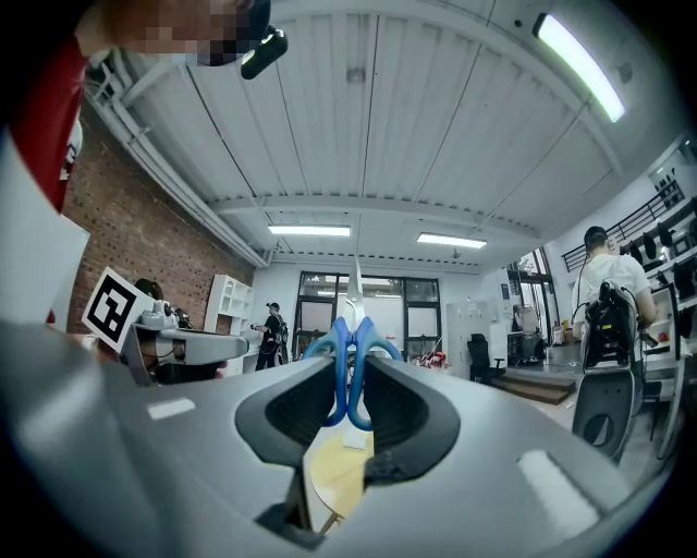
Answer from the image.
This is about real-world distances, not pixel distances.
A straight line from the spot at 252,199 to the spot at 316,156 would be 1.06 metres long.
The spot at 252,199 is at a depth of 1.85 metres.
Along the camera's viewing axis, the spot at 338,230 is 2.12 metres out.
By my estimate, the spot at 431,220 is 2.29 metres from the camera.
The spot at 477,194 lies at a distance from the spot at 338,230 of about 1.89 metres.
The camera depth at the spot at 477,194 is 1.65 metres.
